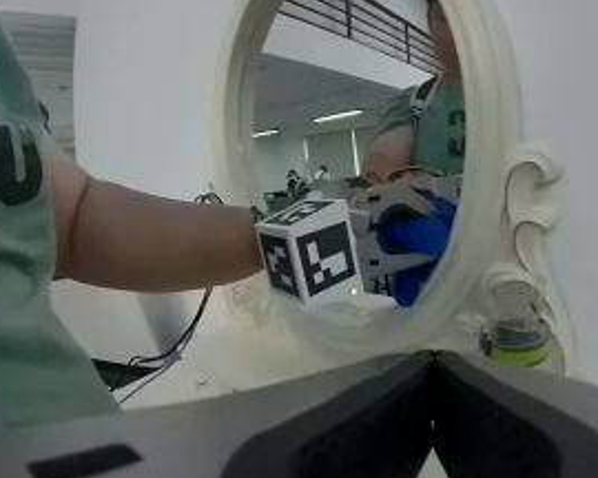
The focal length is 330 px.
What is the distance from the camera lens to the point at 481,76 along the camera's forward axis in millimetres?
267

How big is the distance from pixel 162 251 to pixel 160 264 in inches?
0.55

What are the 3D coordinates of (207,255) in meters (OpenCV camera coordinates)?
(-0.091, 0.017, 0.352)

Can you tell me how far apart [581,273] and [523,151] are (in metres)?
0.149

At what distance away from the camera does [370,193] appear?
324mm

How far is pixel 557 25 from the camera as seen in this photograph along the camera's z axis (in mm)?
209

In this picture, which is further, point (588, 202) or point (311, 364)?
point (311, 364)

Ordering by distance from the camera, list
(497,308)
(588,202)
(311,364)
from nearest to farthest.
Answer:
1. (588,202)
2. (497,308)
3. (311,364)

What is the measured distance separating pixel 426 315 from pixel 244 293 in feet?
1.314

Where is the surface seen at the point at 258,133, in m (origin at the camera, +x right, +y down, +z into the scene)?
(-0.086, -0.200, 0.660)

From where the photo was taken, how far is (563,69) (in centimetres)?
21.8

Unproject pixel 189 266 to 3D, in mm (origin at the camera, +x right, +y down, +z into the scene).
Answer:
(-109, 28, 354)

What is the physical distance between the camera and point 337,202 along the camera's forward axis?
284mm

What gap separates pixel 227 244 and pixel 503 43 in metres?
0.342

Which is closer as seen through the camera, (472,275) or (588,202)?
(588,202)

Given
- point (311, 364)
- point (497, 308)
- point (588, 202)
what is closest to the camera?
point (588, 202)

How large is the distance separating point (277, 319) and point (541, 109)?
56.0 cm

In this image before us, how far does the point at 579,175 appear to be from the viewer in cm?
23.8

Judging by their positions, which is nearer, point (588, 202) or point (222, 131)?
point (588, 202)

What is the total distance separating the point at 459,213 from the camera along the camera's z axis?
32.4 centimetres

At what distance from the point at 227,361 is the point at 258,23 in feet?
2.232

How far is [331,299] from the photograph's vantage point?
0.290 meters

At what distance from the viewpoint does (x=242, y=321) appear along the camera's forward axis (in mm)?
746
